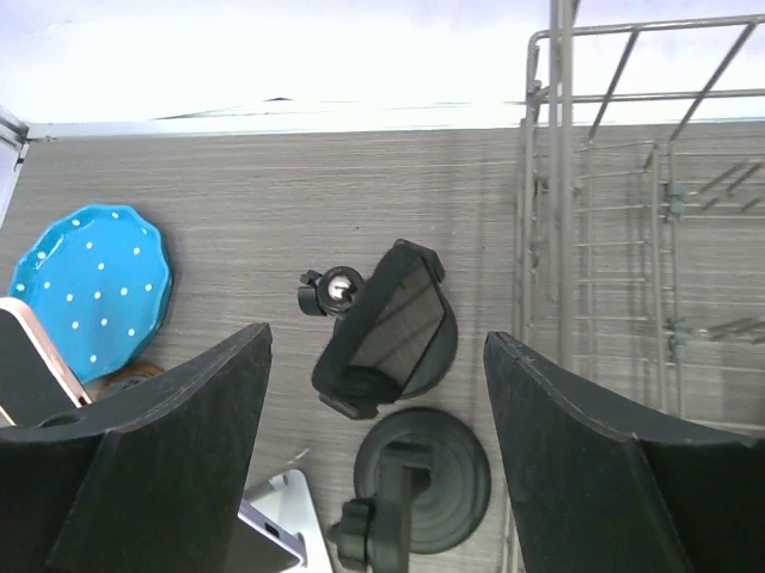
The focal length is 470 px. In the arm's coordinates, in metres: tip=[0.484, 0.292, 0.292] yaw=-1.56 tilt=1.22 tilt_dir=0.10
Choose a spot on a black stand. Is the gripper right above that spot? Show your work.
Black stand: pixel (421, 472)
Where the gripper would land: (453, 409)
Offset right in the image ≈ 0.003 m
Offset up in the image ≈ -0.041 m
Image right, in the arm's axes = (cos(yaw), sin(yaw)) = (cos(-1.56), sin(-1.56)) = (0.011, -1.000)
Image up, in the arm's axes = (-sin(yaw), cos(yaw)) = (1.000, 0.011)
Move = offset right × image right + offset up × image up = 0.003 × (0.011, -1.000) + (-0.041) × (1.000, 0.011) = (-0.041, -0.003) m
Goal = tip + move = (0.484, 0.292) + (-0.041, -0.003) = (0.443, 0.289) m
Length of the move = √((-0.041)² + (-0.003)²) = 0.041 m
Lined up (within 0.02 m)? 0.041 ≥ 0.02, so no
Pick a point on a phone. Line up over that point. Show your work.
Phone: pixel (41, 388)
Where the gripper would land: (453, 409)
Offset right in the image ≈ -0.292 m
Offset up in the image ≈ 0.008 m
Image right, in the arm's axes = (cos(yaw), sin(yaw)) = (cos(-1.56), sin(-1.56)) = (0.011, -1.000)
Image up, in the arm's axes = (-sin(yaw), cos(yaw)) = (1.000, 0.011)
Move = offset right × image right + offset up × image up = -0.292 × (0.011, -1.000) + 0.008 × (1.000, 0.011) = (0.005, 0.292) m
Goal = tip + move = (0.484, 0.292) + (0.005, 0.292) = (0.489, 0.584) m
Length of the move = √(0.005² + 0.292²) = 0.292 m
Already lined up (within 0.02 m)? 0.292 ≥ 0.02, so no
